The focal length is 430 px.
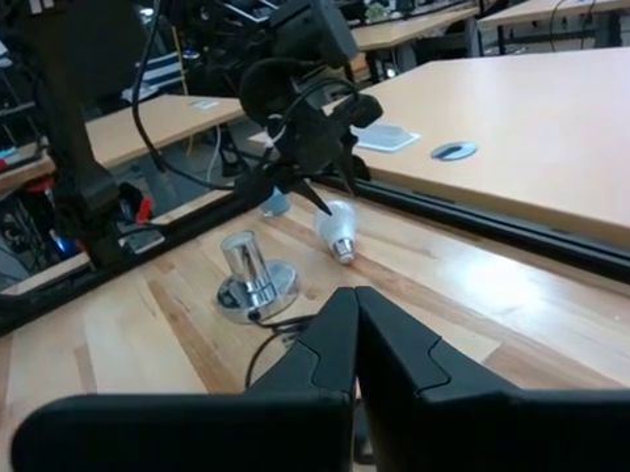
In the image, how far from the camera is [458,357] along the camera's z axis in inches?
2.73

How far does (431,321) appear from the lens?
39.3cm

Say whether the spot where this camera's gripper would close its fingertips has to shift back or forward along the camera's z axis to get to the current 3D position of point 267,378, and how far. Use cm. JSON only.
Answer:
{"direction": "back", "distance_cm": 4.5}

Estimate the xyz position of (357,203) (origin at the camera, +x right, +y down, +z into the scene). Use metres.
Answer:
(0.066, -0.050, 0.657)

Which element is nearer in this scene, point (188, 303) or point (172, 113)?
point (188, 303)

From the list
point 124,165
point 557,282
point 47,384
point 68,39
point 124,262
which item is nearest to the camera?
point 557,282

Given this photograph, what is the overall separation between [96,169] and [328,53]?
1.308 feet

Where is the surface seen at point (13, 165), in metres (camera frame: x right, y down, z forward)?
(-1.343, -0.313, 1.922)

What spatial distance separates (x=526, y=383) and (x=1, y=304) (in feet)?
2.177

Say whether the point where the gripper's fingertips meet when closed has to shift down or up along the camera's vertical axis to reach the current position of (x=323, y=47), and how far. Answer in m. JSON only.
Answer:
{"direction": "up", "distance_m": 0.191}

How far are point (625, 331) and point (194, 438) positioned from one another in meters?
0.386

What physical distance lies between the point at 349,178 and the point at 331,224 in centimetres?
6.2

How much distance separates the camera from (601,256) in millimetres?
384

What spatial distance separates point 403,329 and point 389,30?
10.560 feet

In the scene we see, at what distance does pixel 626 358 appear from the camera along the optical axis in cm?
30.3

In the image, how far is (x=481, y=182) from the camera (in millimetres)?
587

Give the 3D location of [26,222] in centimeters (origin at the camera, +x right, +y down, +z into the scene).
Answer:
(-141.2, -6.8, 211.7)

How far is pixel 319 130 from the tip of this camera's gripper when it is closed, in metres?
0.335

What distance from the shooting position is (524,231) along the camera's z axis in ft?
1.480

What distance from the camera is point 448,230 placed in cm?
52.0

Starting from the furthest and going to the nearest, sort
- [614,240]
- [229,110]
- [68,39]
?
[229,110], [68,39], [614,240]

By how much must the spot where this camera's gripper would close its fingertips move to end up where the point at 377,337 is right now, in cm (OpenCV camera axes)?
(-0.1, 0.2, -2.6)

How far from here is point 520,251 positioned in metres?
0.444

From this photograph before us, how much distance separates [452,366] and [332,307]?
0.032 m

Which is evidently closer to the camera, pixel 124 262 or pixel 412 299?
pixel 412 299

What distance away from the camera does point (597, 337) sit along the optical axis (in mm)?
326

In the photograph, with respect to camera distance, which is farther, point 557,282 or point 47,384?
point 47,384
